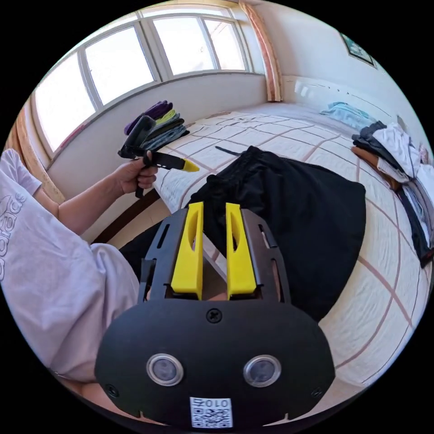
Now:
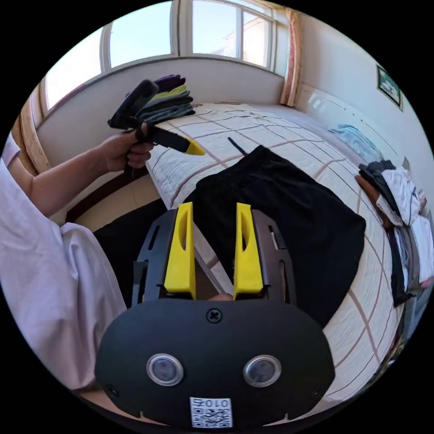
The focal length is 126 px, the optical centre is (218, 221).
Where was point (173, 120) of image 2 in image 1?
[171, 143]
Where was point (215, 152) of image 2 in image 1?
[208, 163]
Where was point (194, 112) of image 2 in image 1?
[188, 132]
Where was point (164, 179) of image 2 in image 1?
[169, 195]
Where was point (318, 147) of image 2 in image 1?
[308, 132]
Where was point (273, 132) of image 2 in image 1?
[261, 130]
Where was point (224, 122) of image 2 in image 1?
[215, 134]
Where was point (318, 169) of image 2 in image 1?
[307, 152]
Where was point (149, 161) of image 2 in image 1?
[156, 182]
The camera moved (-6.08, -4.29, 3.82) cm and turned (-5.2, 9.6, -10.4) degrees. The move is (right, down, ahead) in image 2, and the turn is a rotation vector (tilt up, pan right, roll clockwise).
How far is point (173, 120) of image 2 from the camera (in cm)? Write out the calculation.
In image 1: (171, 143)
Lens distortion: too large to triangulate
Depth by eye ≈ 64.9 cm
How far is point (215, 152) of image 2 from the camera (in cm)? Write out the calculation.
In image 1: (208, 163)
Lens distortion: too large to triangulate
Depth by eye ≈ 39.4 cm
